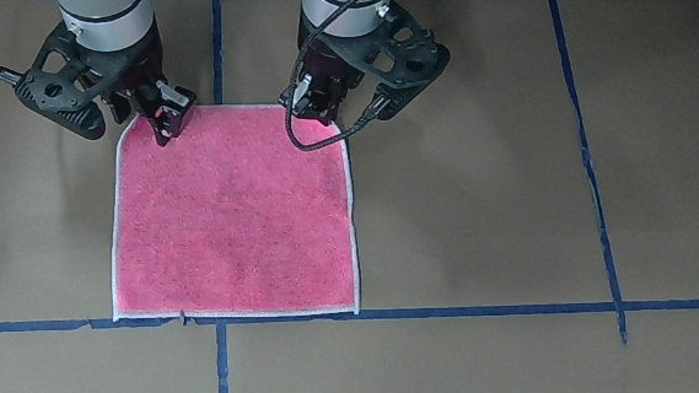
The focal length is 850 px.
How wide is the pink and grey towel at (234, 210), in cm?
24.8
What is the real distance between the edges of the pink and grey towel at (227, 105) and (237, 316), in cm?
23.6
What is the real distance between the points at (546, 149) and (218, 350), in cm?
41.7
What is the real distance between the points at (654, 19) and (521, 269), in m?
0.375
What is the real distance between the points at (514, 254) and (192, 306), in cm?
33.4
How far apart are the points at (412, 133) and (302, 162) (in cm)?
12.6
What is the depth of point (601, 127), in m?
0.941
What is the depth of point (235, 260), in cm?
85.8
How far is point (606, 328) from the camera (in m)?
0.847
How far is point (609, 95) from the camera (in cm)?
96.6
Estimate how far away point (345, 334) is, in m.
0.834
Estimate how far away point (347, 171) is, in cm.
90.3
